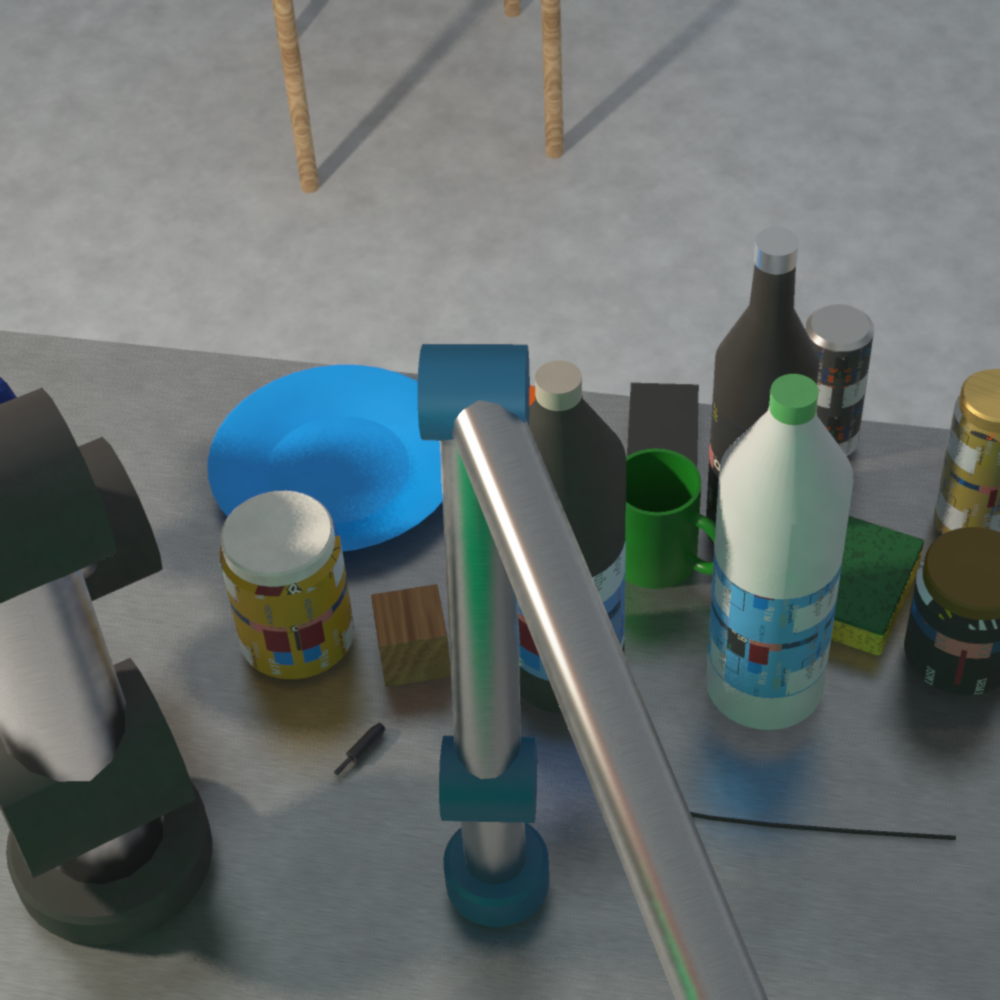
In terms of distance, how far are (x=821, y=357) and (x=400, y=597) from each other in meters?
0.38

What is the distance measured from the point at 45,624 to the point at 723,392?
0.53m

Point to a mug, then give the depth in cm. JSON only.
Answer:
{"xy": [663, 534], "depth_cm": 146.5}

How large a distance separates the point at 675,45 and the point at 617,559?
1984 millimetres

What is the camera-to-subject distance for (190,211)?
9.588 ft

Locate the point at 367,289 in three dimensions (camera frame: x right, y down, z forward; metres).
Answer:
(-0.192, -0.304, 2.790)

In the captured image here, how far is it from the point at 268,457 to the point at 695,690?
0.42 m

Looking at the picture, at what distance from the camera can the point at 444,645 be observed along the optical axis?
1.44 meters

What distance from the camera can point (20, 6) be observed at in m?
3.30

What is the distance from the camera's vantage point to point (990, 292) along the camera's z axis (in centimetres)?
273.1

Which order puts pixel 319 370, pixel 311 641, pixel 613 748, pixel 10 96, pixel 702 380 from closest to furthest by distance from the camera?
pixel 613 748 < pixel 311 641 < pixel 319 370 < pixel 702 380 < pixel 10 96

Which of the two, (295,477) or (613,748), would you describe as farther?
(295,477)

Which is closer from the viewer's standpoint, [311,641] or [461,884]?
[461,884]

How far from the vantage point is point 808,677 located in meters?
1.39

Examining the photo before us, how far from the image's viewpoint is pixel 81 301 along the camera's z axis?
2.80 metres

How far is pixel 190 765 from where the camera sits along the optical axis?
1423 millimetres

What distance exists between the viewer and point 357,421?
1.64m

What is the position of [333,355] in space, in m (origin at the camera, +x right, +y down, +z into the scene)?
(-0.233, -0.202, 2.703)

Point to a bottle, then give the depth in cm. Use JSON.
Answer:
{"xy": [777, 562], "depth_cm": 127.7}
